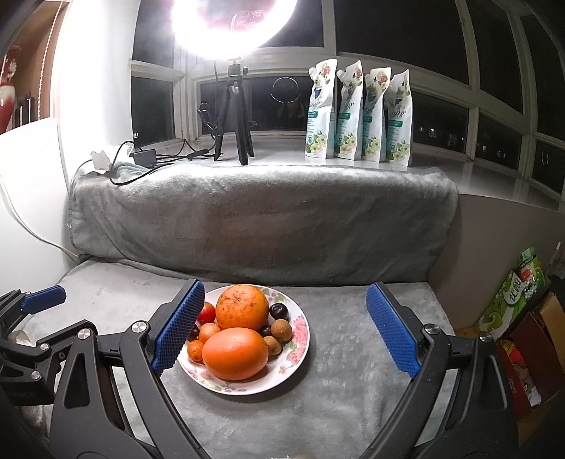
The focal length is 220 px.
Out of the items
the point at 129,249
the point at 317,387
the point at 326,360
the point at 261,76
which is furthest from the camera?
the point at 261,76

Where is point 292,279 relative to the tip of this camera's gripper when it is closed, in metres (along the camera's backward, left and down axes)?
(-0.242, -0.014, 0.063)

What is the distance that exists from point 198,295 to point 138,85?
3.099 feet

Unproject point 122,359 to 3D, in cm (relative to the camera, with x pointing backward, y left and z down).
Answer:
(-4.7, 5.5, 4.7)

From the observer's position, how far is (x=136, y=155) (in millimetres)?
385

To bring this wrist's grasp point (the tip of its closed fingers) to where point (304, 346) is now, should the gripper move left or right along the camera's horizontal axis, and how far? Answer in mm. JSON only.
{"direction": "right", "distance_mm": 24}

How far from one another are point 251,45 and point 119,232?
454 millimetres

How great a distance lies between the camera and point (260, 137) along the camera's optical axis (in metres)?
1.020

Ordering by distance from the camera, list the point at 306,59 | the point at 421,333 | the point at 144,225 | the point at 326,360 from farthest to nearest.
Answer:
the point at 306,59, the point at 144,225, the point at 326,360, the point at 421,333

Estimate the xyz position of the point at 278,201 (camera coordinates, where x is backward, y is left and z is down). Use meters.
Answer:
(-0.310, 0.008, -0.030)

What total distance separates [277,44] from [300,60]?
0.145 m

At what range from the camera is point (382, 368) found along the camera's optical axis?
212mm

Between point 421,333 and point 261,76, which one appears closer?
point 421,333

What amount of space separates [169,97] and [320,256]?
1.055 metres

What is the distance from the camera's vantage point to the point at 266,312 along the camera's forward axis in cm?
26.8

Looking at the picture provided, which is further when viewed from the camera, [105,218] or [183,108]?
[183,108]

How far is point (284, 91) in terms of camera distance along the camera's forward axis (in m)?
0.932

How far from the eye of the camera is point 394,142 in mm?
428

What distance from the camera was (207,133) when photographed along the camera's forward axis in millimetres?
1062

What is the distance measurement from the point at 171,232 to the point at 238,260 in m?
0.126

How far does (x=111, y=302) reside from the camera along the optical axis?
0.967 ft

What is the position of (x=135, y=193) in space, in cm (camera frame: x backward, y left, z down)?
(-31.8, 26.2, -5.2)

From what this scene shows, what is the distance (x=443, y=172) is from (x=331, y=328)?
0.328 m

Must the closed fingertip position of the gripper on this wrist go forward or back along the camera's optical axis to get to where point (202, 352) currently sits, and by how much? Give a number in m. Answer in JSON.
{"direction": "forward", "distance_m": 0.073}

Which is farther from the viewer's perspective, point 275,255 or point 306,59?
point 306,59

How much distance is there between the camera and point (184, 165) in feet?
1.073

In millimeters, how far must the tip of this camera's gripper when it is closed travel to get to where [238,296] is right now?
159
